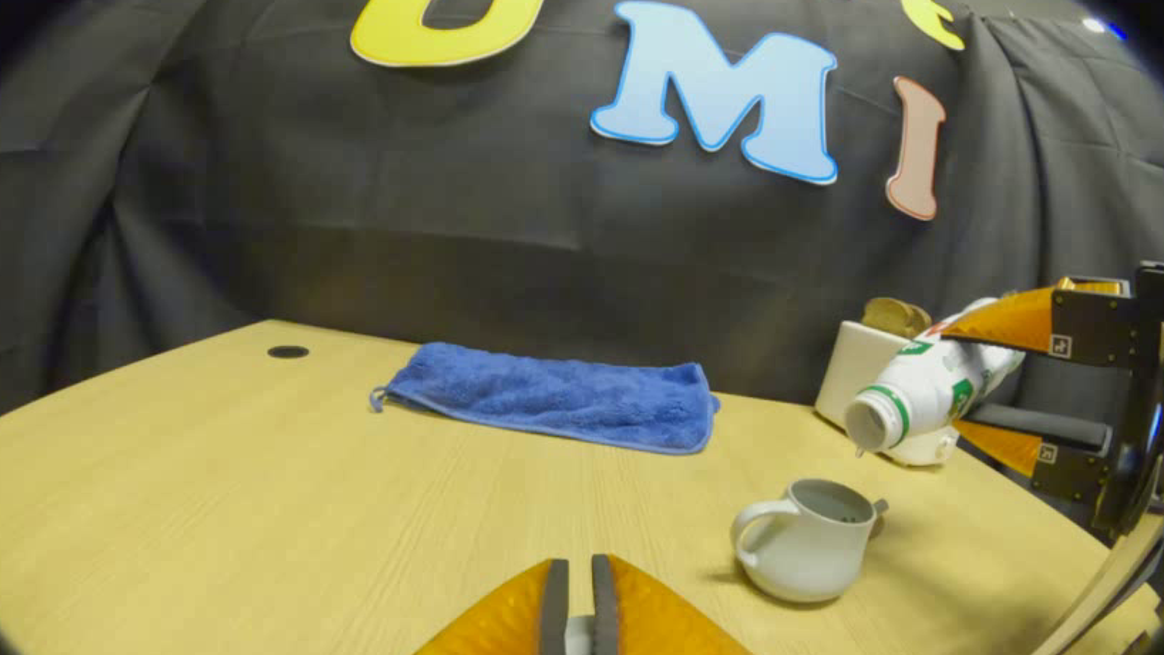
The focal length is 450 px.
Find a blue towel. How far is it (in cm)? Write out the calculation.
Position in the image: (636, 407)
Edge pixels: (387, 385), (715, 411)
Size in pixels = √((715 − 387)² + (411 − 385)²) = 329 px
Physical size ≈ 37.3 cm
Distance = focal length × physical size / size in pixels = 450 × 37.3 / 329 = 51.0 cm
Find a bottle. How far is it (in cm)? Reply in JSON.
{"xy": [941, 375], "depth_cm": 23.1}
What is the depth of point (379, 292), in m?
0.655
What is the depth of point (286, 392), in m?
0.420
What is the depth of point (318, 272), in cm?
63.4
